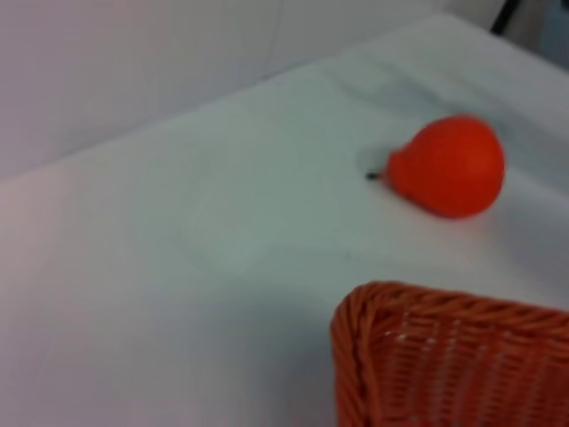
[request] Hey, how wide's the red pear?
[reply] 8.5cm.
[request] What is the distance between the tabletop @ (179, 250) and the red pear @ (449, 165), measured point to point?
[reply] 22.1cm.
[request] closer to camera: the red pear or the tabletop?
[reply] The tabletop.
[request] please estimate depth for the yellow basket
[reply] 30.7cm.
